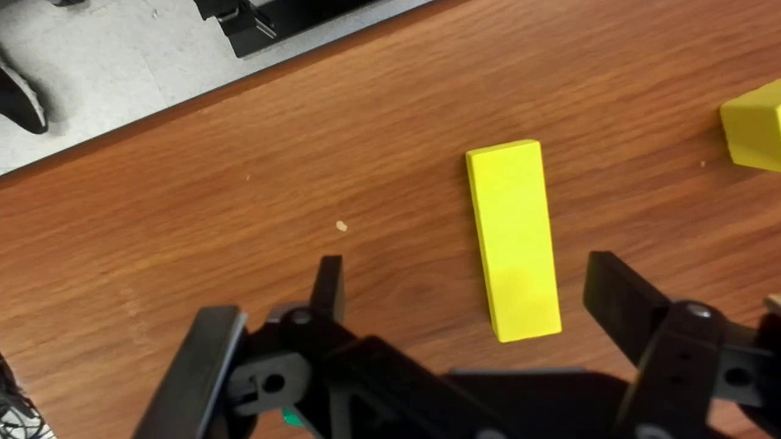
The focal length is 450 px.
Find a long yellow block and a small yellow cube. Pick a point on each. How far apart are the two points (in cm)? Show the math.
Long yellow block: pixel (515, 244), depth ≈ 20.2 cm
Small yellow cube: pixel (755, 132), depth ≈ 18.2 cm
Offset in the image plane ≈ 10.3 cm
Depth offset = 20.2 - 18.2 = 2.0 cm
Distance = √(offset in the image plane² + depth offset²) = √(10.3² + 2.0²) = 10.5 cm
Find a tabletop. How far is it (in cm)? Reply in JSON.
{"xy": [214, 231], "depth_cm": 21.7}
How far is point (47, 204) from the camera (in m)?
0.213
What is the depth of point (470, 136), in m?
0.205
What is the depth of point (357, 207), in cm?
21.4
